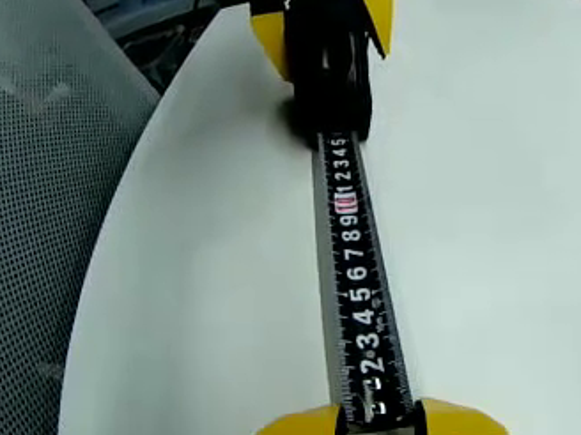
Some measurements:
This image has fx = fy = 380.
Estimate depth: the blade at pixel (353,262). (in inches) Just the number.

6.0

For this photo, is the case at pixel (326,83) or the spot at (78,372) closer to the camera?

spot at (78,372)

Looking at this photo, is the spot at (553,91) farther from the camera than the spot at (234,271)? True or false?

true

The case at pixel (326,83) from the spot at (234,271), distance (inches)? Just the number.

4.3

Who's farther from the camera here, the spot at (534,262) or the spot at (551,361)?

spot at (534,262)

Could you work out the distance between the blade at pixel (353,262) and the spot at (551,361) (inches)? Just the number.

3.7

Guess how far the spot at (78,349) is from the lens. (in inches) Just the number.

6.6

